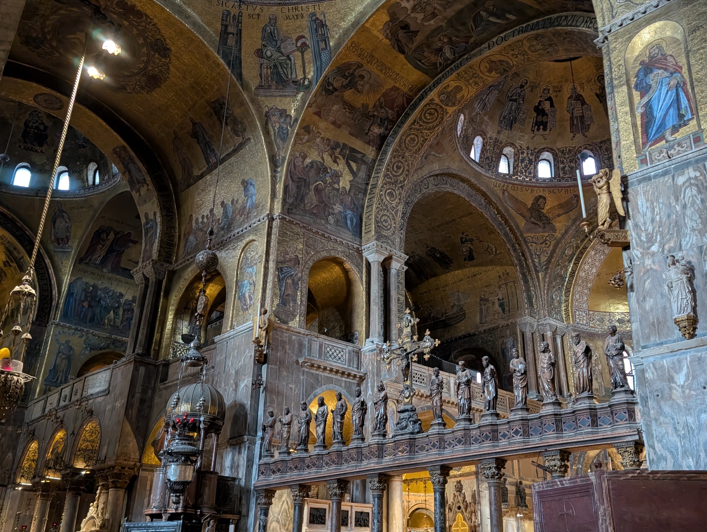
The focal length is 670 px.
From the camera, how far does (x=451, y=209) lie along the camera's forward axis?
70.2 ft

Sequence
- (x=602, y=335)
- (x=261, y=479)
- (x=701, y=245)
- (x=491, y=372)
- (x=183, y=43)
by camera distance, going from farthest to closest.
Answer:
(x=602, y=335) → (x=183, y=43) → (x=261, y=479) → (x=491, y=372) → (x=701, y=245)

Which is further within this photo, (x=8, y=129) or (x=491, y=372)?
(x=8, y=129)

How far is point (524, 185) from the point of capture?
71.0 ft

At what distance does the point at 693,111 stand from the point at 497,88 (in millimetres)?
11510

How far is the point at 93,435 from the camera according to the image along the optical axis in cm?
1854

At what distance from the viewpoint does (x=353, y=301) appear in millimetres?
17767

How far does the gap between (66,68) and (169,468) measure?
36.4ft

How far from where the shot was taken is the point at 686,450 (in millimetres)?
7895

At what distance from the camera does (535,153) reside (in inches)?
856

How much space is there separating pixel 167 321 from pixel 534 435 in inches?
483

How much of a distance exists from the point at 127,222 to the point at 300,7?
1167 centimetres

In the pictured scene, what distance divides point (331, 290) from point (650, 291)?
11.0 meters

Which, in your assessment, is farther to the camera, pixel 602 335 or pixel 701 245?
pixel 602 335

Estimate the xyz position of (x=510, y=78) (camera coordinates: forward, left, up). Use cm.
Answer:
(2019, -483, 577)

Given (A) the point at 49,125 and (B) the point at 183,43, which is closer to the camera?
(B) the point at 183,43

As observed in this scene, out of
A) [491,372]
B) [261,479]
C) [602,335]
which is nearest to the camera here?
[491,372]

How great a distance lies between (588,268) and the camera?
2178 cm

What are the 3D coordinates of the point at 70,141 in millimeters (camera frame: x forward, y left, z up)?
(24308, 10111, 4463)

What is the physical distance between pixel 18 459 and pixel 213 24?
15117 mm

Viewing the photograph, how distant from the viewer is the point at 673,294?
8.45 meters

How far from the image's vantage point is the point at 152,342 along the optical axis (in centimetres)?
1865

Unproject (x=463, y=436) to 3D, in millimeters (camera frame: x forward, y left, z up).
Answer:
(10659, -1768, -2731)
